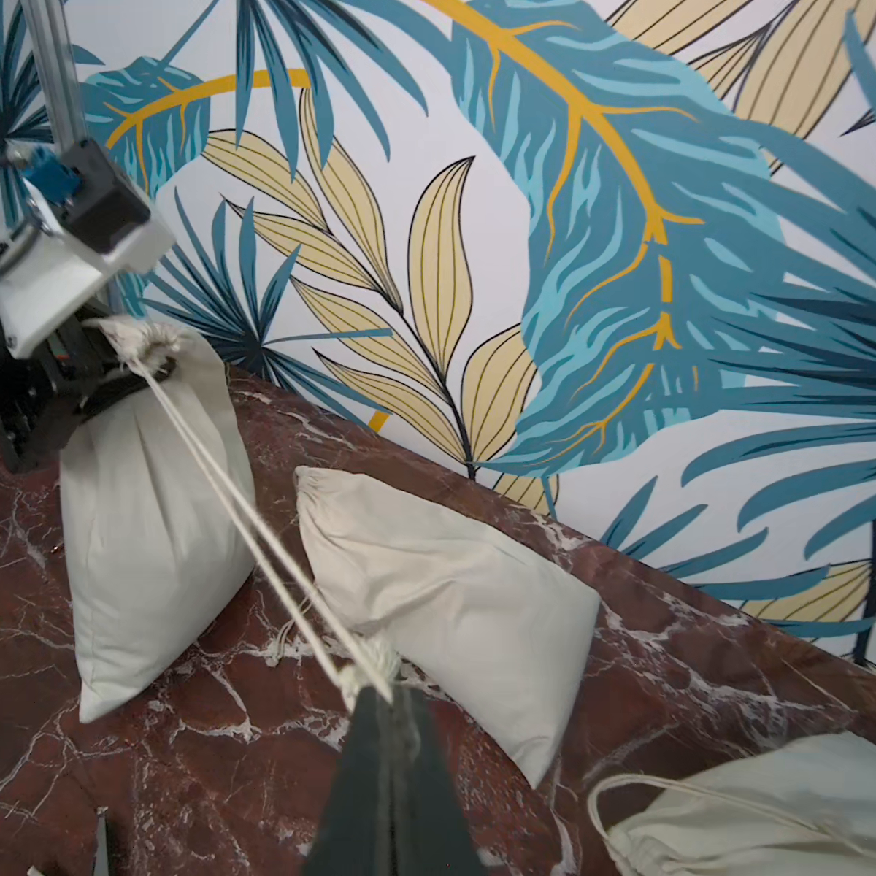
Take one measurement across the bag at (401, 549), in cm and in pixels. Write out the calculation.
Actual size ~ 27.4 cm
Edge pixels: (307, 468), (574, 698)
Size in pixels = sqrt((574 - 307)**2 + (698 - 468)**2) = 352 px
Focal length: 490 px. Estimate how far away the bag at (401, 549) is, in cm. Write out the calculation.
Distance from the camera = focal length * actual size / size in pixels = 490 * 27.4 / 352 = 38.1 cm
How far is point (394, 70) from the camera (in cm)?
48.4
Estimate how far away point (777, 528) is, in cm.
50.4
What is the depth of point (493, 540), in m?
0.45
